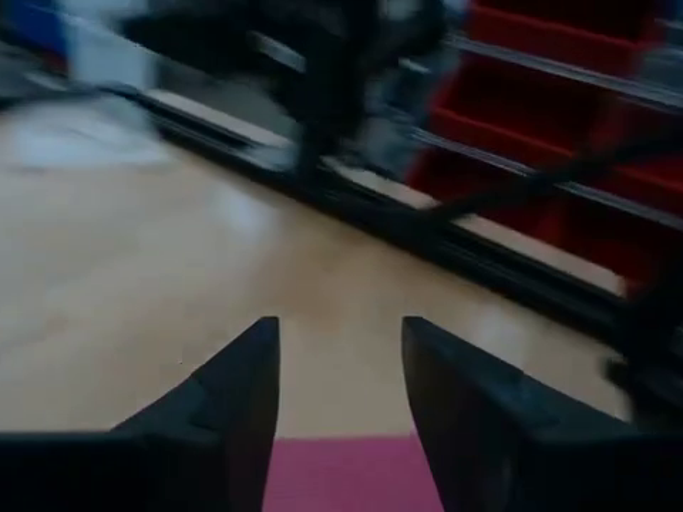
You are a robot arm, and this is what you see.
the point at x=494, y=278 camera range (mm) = 460
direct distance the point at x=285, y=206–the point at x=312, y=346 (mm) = 225
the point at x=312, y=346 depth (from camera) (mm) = 325
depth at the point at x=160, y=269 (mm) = 353
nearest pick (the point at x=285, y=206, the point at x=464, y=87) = point at x=285, y=206
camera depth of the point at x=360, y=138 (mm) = 503
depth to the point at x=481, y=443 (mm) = 71
